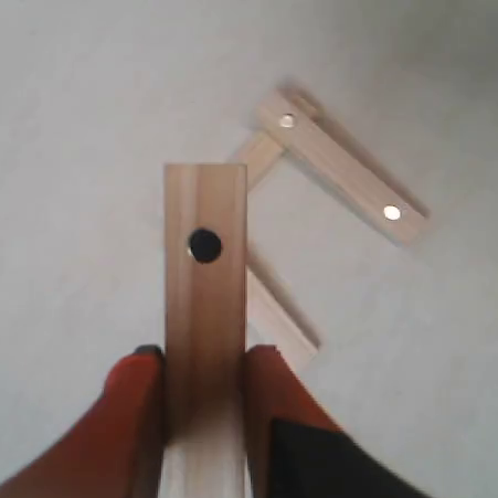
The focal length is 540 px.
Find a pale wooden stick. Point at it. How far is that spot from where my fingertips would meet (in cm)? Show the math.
Where the fingertips would meet: at (208, 385), depth ≈ 12.0 cm
Pale wooden stick: at (207, 195), depth ≈ 10.5 cm
Forward = object depth - fingertip depth = 10.5 - 12.0 = -1.5 cm
Right of the fingertips ≈ -0.1 cm
Down from the fingertips ≈ -4.1 cm
Total distance = √(forward² + right² + down²) = √((-1.5)² + (-0.1)² + (-4.1)²) = 4.4 cm
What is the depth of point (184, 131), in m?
0.300
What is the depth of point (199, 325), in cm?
10.7
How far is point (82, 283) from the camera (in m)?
0.286
